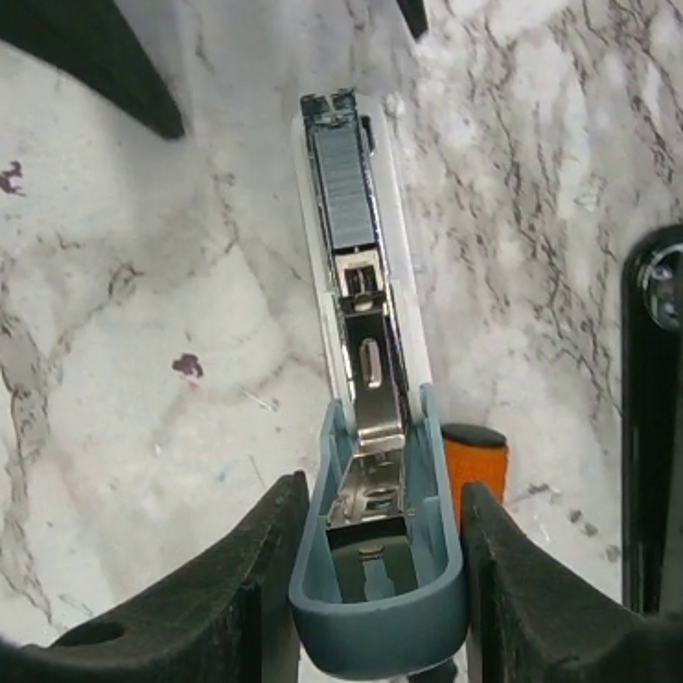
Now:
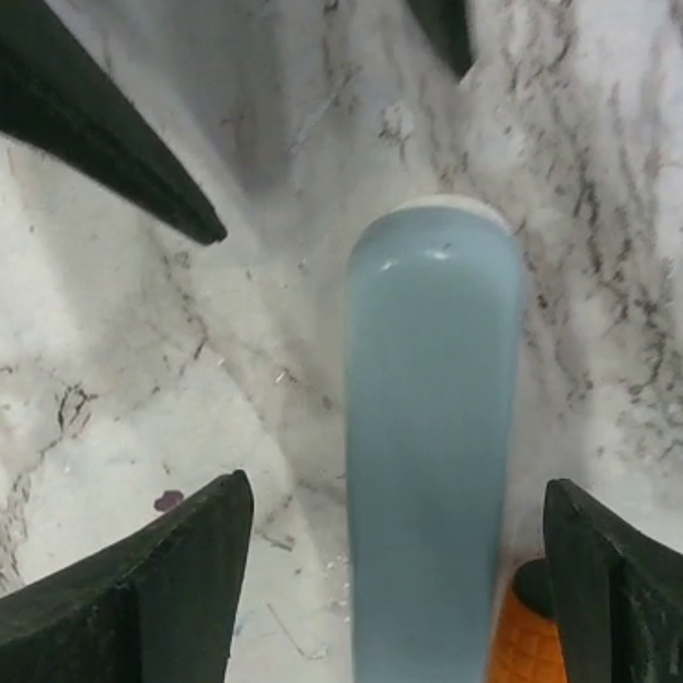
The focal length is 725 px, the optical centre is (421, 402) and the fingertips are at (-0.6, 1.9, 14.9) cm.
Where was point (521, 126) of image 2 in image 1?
[475, 120]
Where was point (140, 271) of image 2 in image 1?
[195, 184]
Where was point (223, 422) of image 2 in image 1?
[239, 303]
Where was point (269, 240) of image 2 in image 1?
[294, 174]
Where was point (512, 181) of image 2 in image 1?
[466, 155]
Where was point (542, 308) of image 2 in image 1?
[479, 244]
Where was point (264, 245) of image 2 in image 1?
[290, 177]
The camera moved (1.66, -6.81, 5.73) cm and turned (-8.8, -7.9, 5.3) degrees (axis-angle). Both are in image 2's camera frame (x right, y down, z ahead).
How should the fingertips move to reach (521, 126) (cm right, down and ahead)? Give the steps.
Same point in image 1: (475, 120)
Lens distortion: small
Corrected for the turn = (475, 120) rotated by (8.8, 7.9, -5.3) degrees = (551, -33)
Shift in y = -33 − 126 = -159 px
Pixels from centre = -33 − 402 = -435 px
Depth = (focal length × move down − pixels from centre × move ahead) / shift = (725 × (-6.81) − (-435) × 5.73) / (-159) = (-4937.25 − (-2492.55)) / (-159) = -2444.7 / (-159) = 15.4 cm
Right of the camera = (x − centre x) × depth / focal length = (521 − 421) × 15.4 / 725 = 2.1 cm
Down from the camera = (y − centre y) × depth / focal length = (126 − 402) × 15.4 / 725 = -5.9 cm
From the fingertips = (right, down, depth) − fingertips = (2.1, -5.9, 15.4) − (-0.6, 1.9, 14.9) = (2.7, -7.8, 0.5) cm
Between the fingers? no
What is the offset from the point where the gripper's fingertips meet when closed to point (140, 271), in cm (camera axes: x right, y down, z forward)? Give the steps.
Same point in image 1: (195, 184)
Lens distortion: small
Corrected for the turn = (195, 184) rotated by (8.8, 7.9, -5.3) degrees = (267, 84)
Shift in y = 84 − 271 = -187 px
Pixels from centre = 84 − 402 = -318 px
Depth = (focal length × move down − pixels from centre × move ahead) / shift = (725 × (-6.81) − (-318) × 5.73) / (-187) = (-4937.25 − (-1822.14)) / (-187) = -3115.11 / (-187) = 16.7 cm
Right of the camera = (x − centre x) × depth / focal length = (140 − 421) × 16.7 / 725 = -6.5 cm
Down from the camera = (y − centre y) × depth / focal length = (271 − 402) × 16.7 / 725 = -3.0 cm
From the fingertips = (right, down, depth) − fingertips = (-6.5, -3.0, 16.7) − (-0.6, 1.9, 14.9) = (-5.9, -4.9, 1.8) cm
Between the fingers? no
